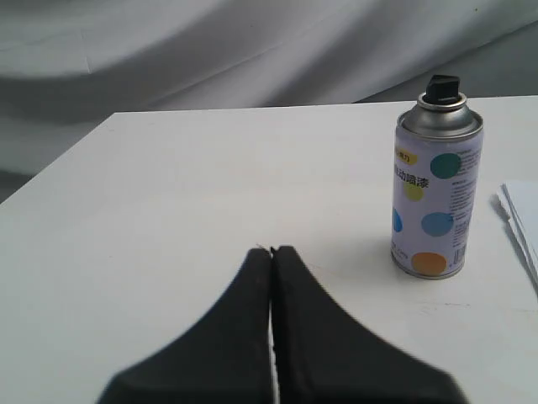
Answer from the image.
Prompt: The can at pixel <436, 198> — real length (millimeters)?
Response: About 164 millimeters.

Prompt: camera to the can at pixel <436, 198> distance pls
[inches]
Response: About 11.8 inches.

